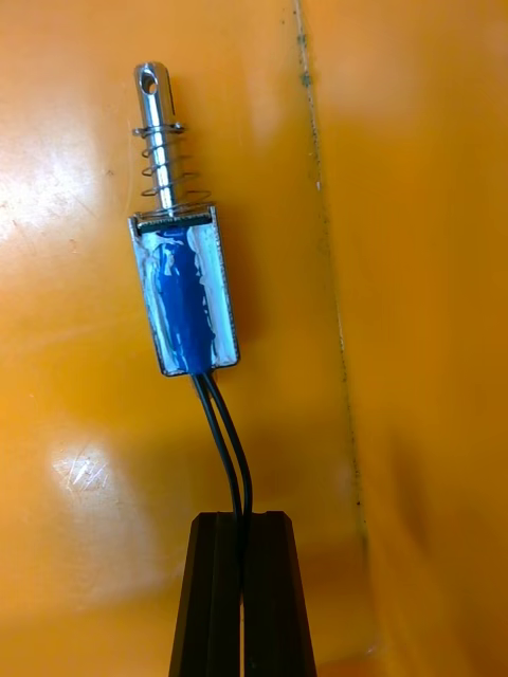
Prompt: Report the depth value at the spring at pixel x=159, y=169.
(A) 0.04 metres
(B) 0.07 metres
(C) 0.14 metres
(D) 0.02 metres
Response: B

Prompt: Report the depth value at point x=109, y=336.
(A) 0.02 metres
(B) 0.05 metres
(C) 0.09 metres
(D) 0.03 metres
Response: C

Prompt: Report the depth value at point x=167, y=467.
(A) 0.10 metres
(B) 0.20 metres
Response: A

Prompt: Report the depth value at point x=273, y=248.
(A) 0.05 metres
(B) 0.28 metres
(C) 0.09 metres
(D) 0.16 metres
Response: C

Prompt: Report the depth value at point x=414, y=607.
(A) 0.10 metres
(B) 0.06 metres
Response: A

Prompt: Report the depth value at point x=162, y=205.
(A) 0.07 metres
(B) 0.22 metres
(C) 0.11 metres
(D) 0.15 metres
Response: A

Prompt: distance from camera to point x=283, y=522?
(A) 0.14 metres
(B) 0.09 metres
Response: B

